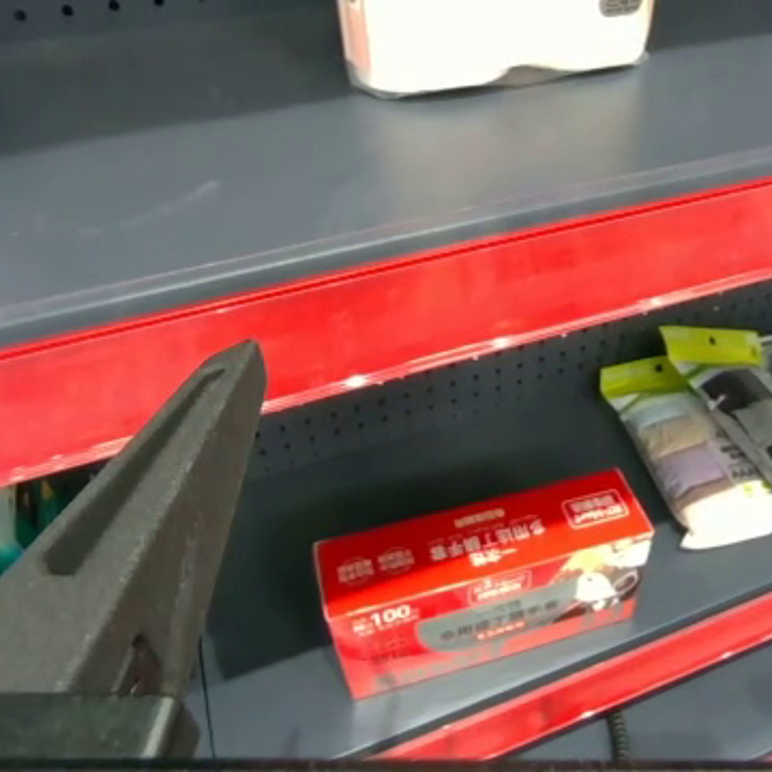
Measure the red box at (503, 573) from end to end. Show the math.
Physical size ≈ 24.3 cm
Edge pixels: (327, 624), (653, 531)
Apparent size = sqrt((653 - 327)^2 + (624 - 531)^2) = 339 px
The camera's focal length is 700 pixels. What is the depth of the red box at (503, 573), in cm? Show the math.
Distance = focal length * physical size / apparent size = 700 * 24.3 / 339 = 50.2 cm
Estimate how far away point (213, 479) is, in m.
0.104
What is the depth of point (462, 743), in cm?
56.5
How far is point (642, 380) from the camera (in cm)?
77.9
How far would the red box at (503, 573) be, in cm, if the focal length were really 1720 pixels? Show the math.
Distance = focal length * physical size / apparent size = 1720 * 24.3 / 339 = 123.3 cm
